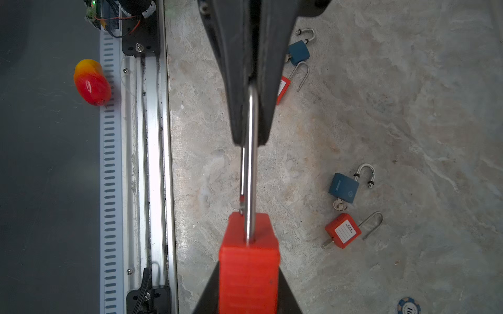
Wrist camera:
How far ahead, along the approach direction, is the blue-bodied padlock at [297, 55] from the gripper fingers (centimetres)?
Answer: 34.8 centimetres
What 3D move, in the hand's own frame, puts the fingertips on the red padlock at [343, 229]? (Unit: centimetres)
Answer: right 18.2 centimetres, down 14.2 centimetres, forward 17.1 centimetres
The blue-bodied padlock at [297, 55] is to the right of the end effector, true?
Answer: yes
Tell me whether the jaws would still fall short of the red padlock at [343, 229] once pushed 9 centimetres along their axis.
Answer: yes
